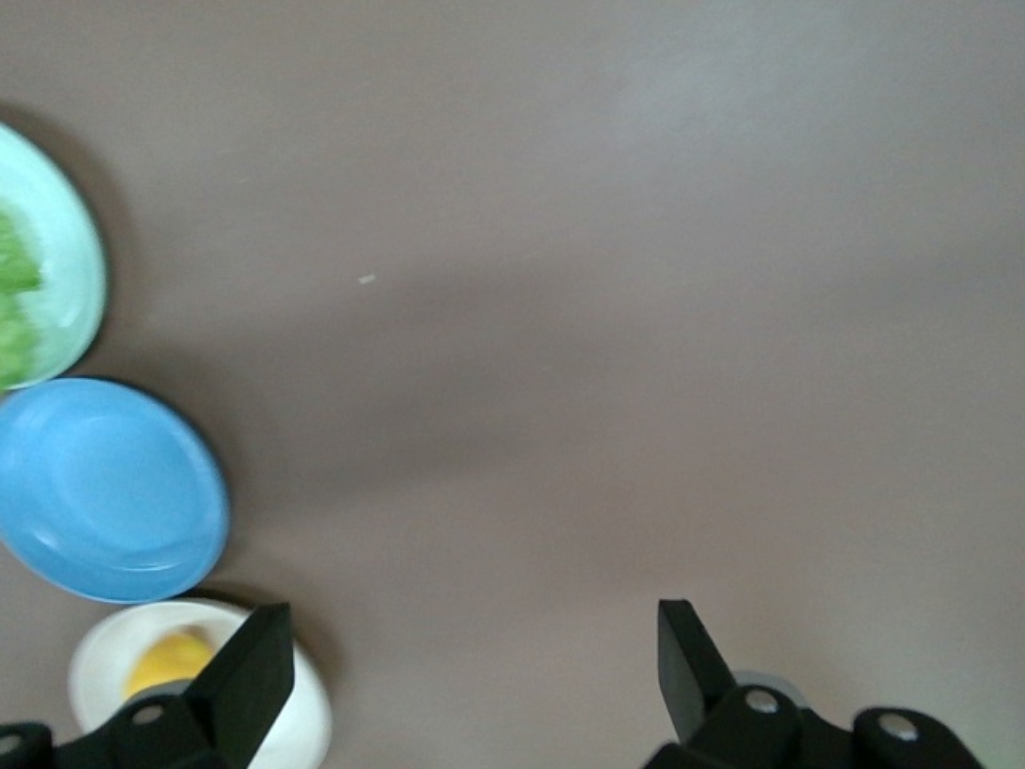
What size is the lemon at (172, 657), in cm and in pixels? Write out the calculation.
Actual size ≈ 6.8 cm
Endpoints: (129, 672), (210, 645)
Size in pixels = √((210 − 129)² + (672 − 645)²) = 85 px
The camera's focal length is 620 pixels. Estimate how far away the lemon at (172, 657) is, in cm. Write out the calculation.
Depth = focal length × actual size / size in pixels = 620 × 6.8 / 85 = 49.6 cm
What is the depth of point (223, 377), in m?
0.475
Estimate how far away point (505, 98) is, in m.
0.405
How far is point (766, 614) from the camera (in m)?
0.507
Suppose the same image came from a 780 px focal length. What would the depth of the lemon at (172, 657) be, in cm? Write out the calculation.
Depth = focal length × actual size / size in pixels = 780 × 6.8 / 85 = 62.4 cm
